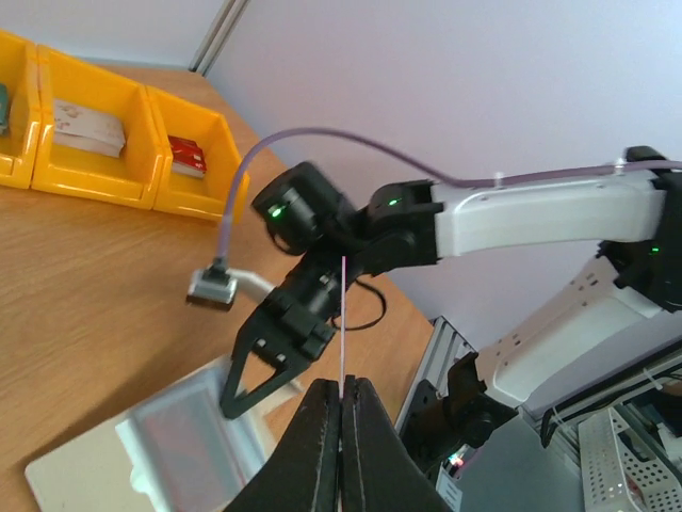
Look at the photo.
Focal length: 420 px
Query: From the camera, how far is pixel (79,303) (inches)?
Result: 15.5 in
Query: Depth estimate for pixel (174,437), please. (Unit: inches)
Result: 13.1 in
Query: How far does the camera sit from pixel (311,109) (inches)?
Result: 32.2 in
Query: Pixel (563,358) — depth (inches)?
Result: 17.6 in
Query: What distance separates pixel (174,437) from pixel (480,81) (inches)?
Result: 26.5 in
